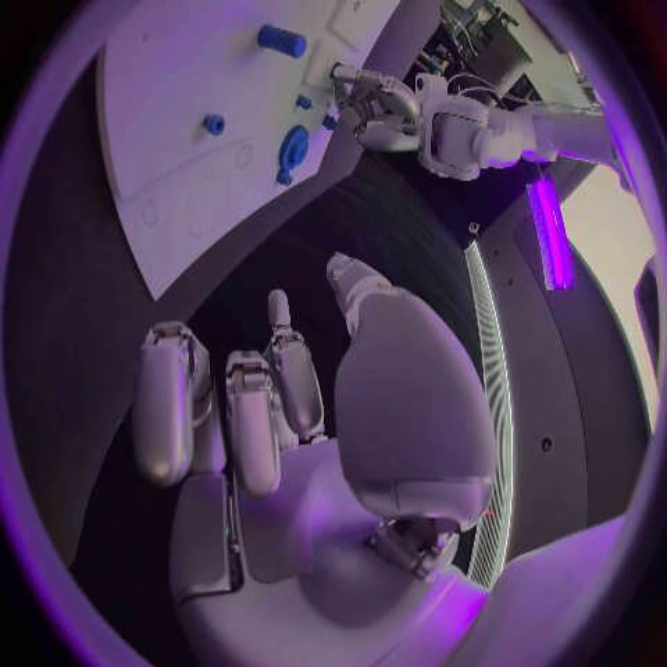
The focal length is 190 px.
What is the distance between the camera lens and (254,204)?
0.254 metres

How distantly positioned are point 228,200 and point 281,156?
0.314ft

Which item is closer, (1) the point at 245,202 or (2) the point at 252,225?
(1) the point at 245,202

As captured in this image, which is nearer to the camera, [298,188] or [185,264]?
[185,264]

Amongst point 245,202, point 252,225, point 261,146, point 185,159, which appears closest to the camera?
point 185,159

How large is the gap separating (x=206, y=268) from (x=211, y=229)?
2.55 inches

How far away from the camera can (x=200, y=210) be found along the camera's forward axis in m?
0.158

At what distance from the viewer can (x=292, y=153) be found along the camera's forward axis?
227 millimetres

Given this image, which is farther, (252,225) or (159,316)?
(252,225)

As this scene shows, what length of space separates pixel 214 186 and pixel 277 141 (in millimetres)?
105

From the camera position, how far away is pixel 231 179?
0.566 ft

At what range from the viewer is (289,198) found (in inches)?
14.36

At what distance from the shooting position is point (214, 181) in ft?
0.496

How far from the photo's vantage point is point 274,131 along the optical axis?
178 mm

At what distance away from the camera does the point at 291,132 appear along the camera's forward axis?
20.3cm

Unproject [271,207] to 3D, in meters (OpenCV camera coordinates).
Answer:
(-0.107, -0.193, 0.319)

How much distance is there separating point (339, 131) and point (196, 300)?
0.417 metres

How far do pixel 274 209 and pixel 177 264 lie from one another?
226mm

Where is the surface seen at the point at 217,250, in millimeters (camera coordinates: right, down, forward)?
(-166, -100, 244)

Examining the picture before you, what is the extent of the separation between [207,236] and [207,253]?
0.036m

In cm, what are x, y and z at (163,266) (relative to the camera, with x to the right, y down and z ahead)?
(-17.3, -5.7, 14.7)

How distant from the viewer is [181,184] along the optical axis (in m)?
0.114

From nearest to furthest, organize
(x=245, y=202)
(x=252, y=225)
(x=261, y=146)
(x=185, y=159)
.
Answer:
(x=185, y=159), (x=261, y=146), (x=245, y=202), (x=252, y=225)
